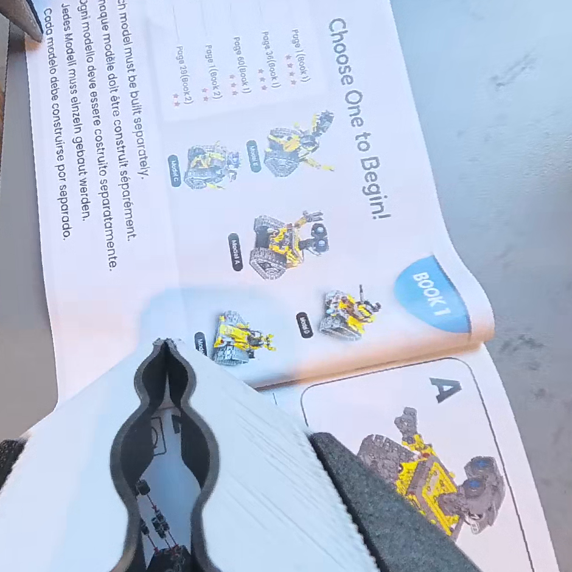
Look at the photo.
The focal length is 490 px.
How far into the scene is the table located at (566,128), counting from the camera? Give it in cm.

About 19.2 cm.

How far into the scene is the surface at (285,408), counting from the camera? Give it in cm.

About 14.4 cm.

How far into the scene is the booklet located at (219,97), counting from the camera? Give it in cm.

About 18.7 cm.

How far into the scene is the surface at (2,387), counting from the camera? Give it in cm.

About 13.8 cm.

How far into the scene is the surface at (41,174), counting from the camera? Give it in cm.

About 16.9 cm.

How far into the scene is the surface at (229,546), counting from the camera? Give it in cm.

About 6.7 cm.

